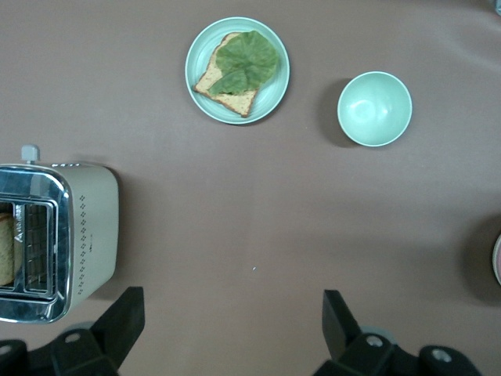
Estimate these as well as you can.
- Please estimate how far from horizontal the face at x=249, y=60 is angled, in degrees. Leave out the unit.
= 4
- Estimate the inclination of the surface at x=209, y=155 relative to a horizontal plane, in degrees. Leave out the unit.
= 0
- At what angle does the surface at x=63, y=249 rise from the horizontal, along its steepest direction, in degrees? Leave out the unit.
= 3
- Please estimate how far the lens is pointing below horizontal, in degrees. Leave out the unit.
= 85
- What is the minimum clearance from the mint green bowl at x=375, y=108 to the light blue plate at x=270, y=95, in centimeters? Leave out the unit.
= 10.0
